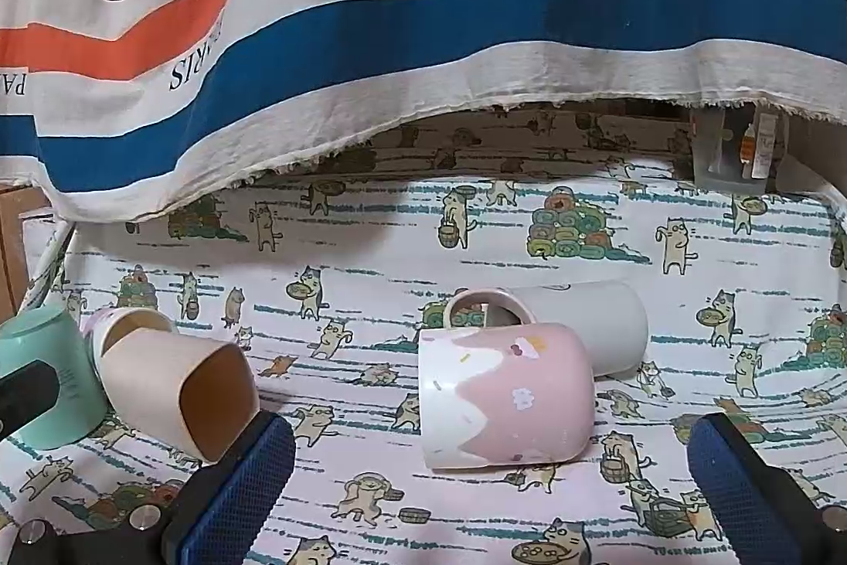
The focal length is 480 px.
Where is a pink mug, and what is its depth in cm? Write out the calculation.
Position in the image: (507, 393)
Edge pixels: (420, 400), (593, 390)
Size in the image = √((593 - 420)² + (400 - 390)²) = 173 px
Physical size ≈ 9.0 cm
Depth = focal length · physical size / size in the image = 480 · 9.0 / 173 = 25.0 cm
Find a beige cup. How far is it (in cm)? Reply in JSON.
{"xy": [181, 389], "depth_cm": 22.2}
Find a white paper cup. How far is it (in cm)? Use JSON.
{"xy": [606, 312], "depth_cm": 34.9}
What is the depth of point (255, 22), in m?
0.291
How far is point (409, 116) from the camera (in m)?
0.370
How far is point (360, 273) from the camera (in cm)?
43.6
